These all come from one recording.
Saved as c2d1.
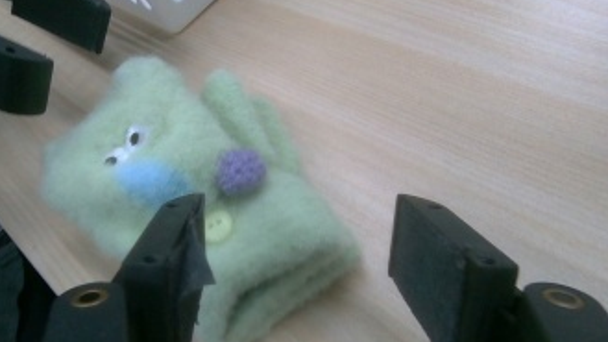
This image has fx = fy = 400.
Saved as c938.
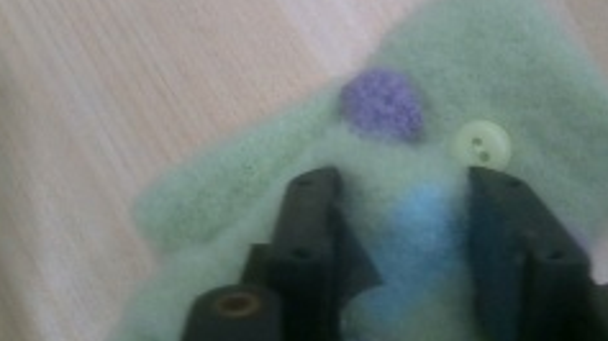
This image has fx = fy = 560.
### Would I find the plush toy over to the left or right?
right

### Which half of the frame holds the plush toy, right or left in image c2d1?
left

